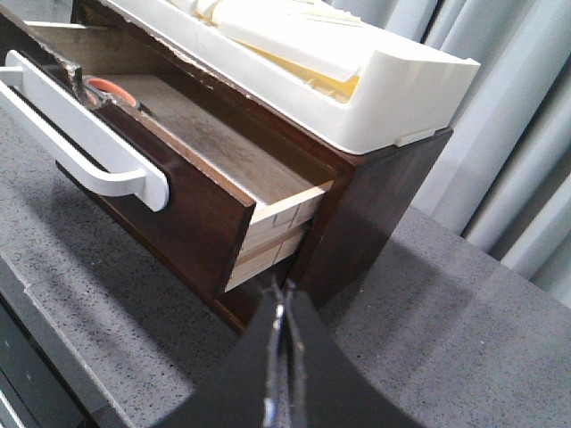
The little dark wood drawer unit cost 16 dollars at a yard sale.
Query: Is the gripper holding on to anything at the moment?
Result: No, it doesn't appear to be holding anything.
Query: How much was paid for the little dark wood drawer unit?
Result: 16 dollars
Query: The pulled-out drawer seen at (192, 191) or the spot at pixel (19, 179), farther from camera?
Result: spot at pixel (19, 179)
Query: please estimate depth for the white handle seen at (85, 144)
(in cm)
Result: 30.8
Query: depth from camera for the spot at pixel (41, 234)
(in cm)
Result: 41.4
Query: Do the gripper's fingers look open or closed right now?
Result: They look closed, with the tips close together.
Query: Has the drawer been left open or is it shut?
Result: The drawer is open.
